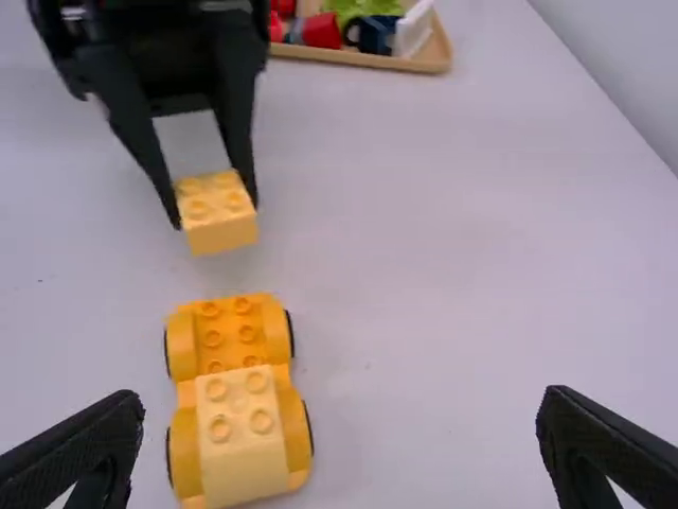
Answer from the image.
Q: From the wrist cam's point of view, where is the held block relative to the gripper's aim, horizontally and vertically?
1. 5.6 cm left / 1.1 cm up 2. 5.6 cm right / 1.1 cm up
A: 1
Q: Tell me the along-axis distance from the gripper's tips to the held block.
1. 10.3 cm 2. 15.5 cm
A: 1
